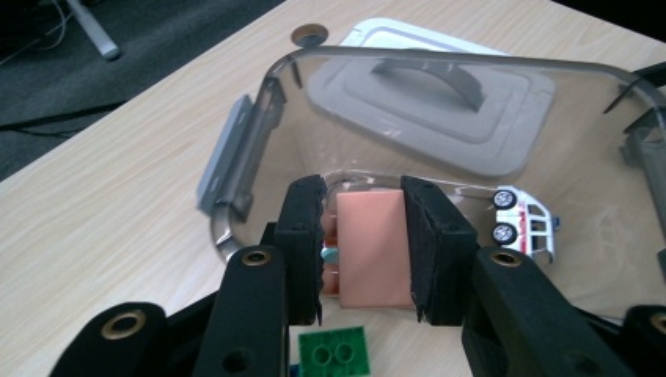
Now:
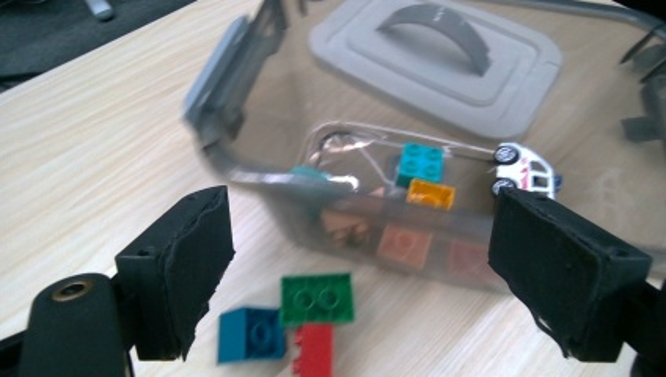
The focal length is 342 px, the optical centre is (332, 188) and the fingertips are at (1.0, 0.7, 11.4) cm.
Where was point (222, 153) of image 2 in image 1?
[234, 242]
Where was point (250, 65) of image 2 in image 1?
[256, 145]
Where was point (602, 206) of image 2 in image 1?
[600, 245]
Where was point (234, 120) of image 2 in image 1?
[245, 204]
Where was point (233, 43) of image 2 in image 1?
[238, 122]
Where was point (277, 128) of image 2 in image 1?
[283, 180]
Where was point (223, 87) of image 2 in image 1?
[233, 175]
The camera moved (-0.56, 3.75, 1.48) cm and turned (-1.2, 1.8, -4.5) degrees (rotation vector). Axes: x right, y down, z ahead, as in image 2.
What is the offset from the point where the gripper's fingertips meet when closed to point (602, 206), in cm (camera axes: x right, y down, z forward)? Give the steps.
In image 1: (600, 245)
Lens distortion: small
Without the rotation = (600, 245) rotated by (1.2, -1.8, 4.5) degrees = (577, 256)
Disparity in y = 256 − 206 = 50 px
Pixels from centre = 256 − 188 = 68 px
Depth = (focal length × move down − pixels from centre × move ahead) / disparity = (342 × 3.75 − 68 × 1.48) / 50 = (1282.5 − 100.64) / 50 = 1181.86 / 50 = 23.6 cm
Right of the camera ≈ 18.8 cm
Down from the camera ≈ 1.2 cm
From the fingertips = (right, down, depth) − fingertips = (18.8, 1.2, 23.6) − (1.0, 0.7, 11.4) = (17.8, 0.5, 12.2) cm
Would closing now pinch that exact spot? no
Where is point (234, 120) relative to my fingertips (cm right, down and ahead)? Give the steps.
In image 1: (245, 204)
Lens distortion: small
Without the rotation = (245, 204) rotated by (1.2, -1.8, 4.5) degrees = (233, 190)
Disparity in y = 190 − 120 = 70 px
Pixels from centre = 190 − 188 = 2 px
Depth = (focal length × move down − pixels from centre × move ahead) / disparity = (342 × 3.75 − 2 × 1.48) / 70 = (1282.5 − 2.96) / 70 = 1279.54 / 70 = 18.3 cm
Right of the camera = (x − centre x) × depth / focal length = (234 − 332) × 18.3 / 342 = -5.2 cm
Down from the camera = (y − centre y) × depth / focal length = (120 − 188) × 18.3 / 342 = -3.6 cm
From the fingertips = (right, down, depth) − fingertips = (-5.2, -3.6, 18.3) − (1.0, 0.7, 11.4) = (-6.2, -4.3, 6.9) cm
Would closing now pinch that exact spot? no
